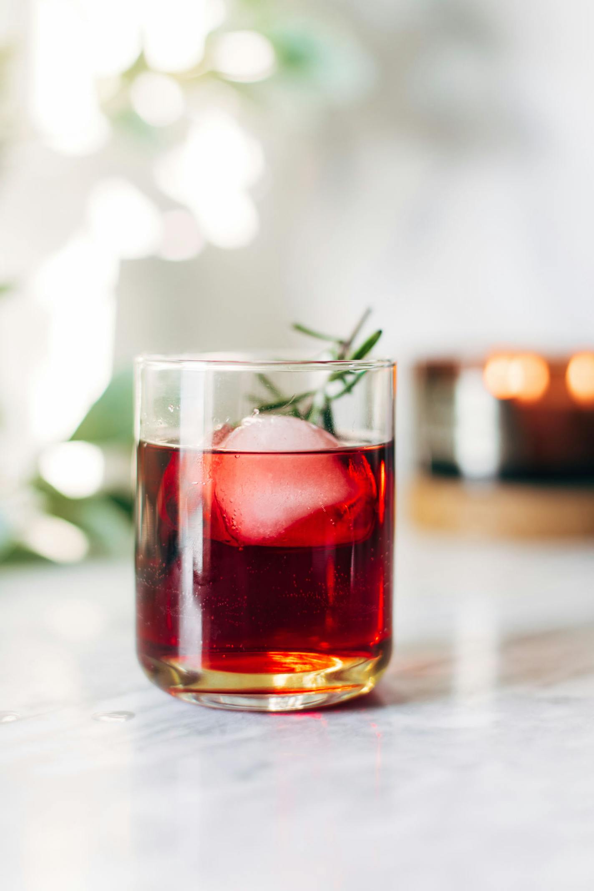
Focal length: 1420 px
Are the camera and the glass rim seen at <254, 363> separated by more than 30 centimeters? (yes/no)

yes

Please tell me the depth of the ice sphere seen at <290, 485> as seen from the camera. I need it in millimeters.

The ice sphere seen at <290, 485> sits 405 millimeters from the camera.

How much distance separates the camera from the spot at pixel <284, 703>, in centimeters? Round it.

The estimated depth of the spot at pixel <284, 703> from the camera is 41 centimeters.

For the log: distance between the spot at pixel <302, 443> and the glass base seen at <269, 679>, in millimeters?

The distance separating the spot at pixel <302, 443> and the glass base seen at <269, 679> is roughly 69 millimeters.

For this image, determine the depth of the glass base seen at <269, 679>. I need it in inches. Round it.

The distance from the camera to the glass base seen at <269, 679> is 16 inches.

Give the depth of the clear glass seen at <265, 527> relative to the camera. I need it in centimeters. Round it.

Relative to the camera, the clear glass seen at <265, 527> sits at a depth of 41 centimeters.

